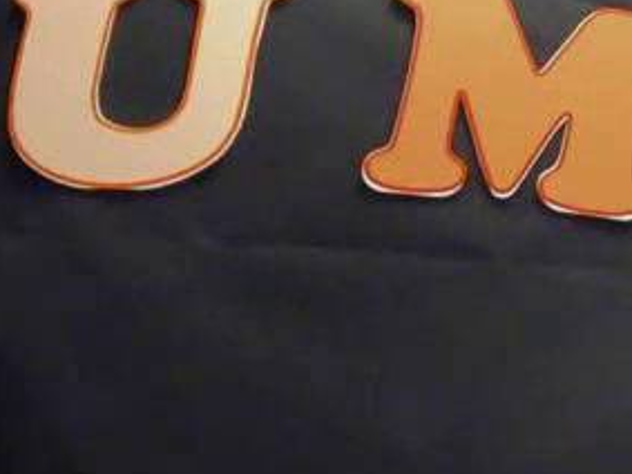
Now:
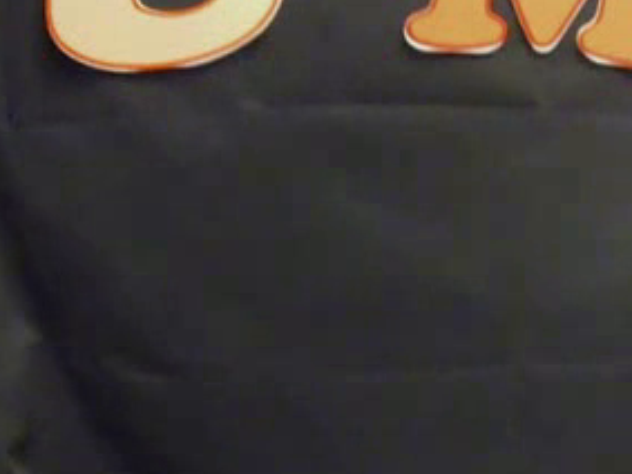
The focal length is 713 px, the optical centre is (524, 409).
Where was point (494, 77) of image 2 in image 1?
[451, 223]
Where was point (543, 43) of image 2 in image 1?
[503, 189]
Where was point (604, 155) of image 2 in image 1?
[558, 307]
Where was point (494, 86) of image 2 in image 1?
[450, 233]
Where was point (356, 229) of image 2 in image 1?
[302, 373]
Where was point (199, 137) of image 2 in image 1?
[150, 265]
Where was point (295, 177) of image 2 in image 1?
[244, 316]
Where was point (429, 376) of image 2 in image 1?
out of view
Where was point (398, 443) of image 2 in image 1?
out of view
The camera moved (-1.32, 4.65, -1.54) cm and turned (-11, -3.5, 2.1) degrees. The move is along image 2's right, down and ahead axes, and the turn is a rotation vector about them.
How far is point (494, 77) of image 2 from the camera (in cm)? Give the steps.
Match in image 1: (451, 223)
Lens distortion: too large to triangulate
Estimated depth ≈ 68.2 cm
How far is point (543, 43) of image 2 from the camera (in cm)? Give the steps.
Match in image 1: (503, 189)
Lens distortion: too large to triangulate
Estimated depth ≈ 67.5 cm
